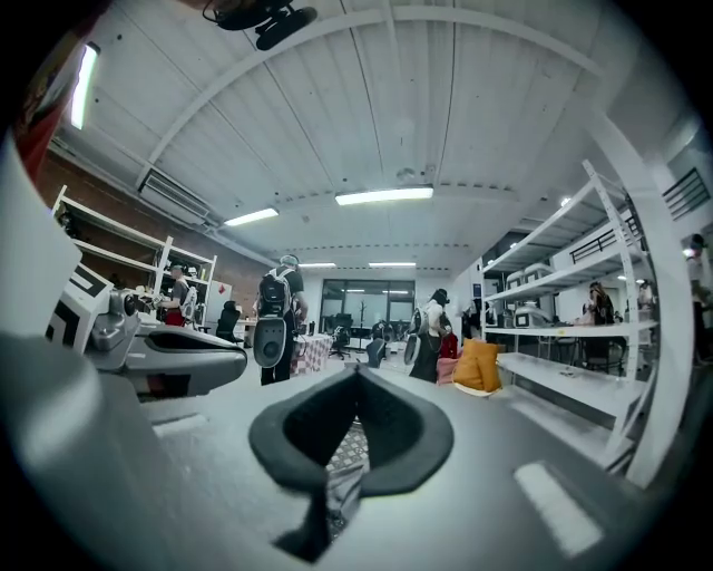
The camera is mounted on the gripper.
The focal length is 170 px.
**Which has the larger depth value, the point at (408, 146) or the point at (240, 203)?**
The point at (240, 203)

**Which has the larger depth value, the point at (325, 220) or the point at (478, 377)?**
The point at (325, 220)

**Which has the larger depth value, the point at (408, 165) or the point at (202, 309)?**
The point at (202, 309)

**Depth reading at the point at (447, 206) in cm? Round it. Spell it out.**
Two hundred forty-one centimetres

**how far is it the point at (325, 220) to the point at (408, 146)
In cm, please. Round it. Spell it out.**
Two hundred four centimetres

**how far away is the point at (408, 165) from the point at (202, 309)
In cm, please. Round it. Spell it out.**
Four hundred twenty-seven centimetres

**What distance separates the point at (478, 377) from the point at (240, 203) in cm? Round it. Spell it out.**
Four hundred thirty-three centimetres

